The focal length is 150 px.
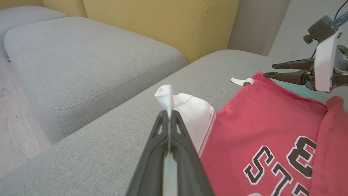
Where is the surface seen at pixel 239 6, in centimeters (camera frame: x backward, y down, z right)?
(-75.0, -45.5, 32.6)

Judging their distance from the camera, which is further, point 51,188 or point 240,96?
point 240,96

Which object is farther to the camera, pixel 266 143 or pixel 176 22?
pixel 176 22

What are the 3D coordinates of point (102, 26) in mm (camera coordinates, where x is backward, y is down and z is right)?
(-839, -411, -410)

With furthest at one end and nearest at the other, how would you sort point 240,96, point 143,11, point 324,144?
1. point 143,11
2. point 240,96
3. point 324,144

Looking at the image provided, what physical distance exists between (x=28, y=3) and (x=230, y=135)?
8.548ft

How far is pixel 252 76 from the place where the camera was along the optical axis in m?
0.386

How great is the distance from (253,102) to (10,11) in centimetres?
214.5

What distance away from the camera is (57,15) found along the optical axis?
1169mm

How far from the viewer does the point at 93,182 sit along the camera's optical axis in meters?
0.182

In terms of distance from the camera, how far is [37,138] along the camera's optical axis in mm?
643

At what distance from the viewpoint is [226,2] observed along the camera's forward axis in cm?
62.1

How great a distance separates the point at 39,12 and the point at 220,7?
5.116 ft

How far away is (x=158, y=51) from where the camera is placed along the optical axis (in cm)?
59.0

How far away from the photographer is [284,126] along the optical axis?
257 mm

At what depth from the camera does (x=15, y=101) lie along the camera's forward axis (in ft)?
2.742

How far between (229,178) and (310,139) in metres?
0.166

